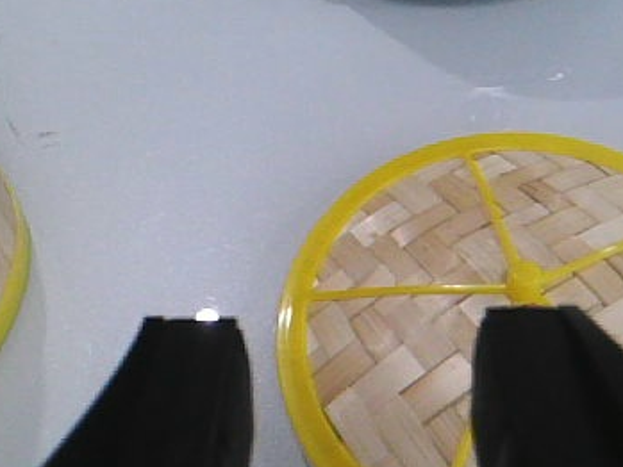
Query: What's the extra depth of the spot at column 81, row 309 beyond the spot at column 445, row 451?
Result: 9.0 centimeters.
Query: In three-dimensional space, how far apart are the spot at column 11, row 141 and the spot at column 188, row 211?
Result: 12.4 centimeters.
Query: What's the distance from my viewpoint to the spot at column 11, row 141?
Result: 51.5 centimeters.
